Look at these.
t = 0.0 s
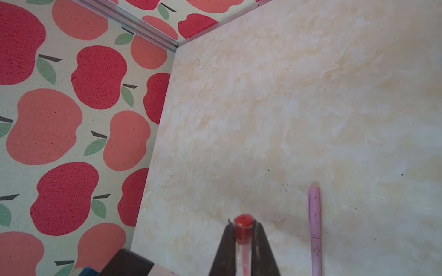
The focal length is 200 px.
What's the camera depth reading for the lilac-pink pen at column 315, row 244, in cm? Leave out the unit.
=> 26.2
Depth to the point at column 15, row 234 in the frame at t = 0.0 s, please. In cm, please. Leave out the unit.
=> 57.6
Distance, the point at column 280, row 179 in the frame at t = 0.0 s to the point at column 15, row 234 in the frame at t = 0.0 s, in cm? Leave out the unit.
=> 66.7
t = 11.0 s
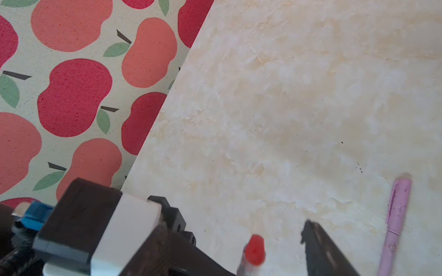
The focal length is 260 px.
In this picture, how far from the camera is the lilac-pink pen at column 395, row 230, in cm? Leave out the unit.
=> 29.8
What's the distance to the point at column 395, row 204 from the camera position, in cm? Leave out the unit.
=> 30.4
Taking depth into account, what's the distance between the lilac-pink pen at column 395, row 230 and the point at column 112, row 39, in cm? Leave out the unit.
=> 65.6
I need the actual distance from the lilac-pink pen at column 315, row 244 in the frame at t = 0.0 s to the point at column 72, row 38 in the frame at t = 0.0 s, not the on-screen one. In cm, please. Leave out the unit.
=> 76.2
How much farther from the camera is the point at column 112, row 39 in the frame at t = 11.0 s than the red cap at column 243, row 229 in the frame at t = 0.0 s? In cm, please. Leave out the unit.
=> 53.2
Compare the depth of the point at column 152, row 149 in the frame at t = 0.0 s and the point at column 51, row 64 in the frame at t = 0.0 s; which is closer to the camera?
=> point at column 51, row 64 in the frame at t = 0.0 s
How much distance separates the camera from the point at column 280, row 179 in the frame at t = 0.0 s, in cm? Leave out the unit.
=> 32.4
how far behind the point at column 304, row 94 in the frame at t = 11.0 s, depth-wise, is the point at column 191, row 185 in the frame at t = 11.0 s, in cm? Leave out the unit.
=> 13.2
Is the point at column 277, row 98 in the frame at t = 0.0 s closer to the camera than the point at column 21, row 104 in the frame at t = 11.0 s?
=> yes
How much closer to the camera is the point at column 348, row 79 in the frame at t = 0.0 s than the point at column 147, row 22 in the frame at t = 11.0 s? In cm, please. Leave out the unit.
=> 39.3
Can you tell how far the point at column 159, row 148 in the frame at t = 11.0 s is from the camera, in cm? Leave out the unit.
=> 66.0
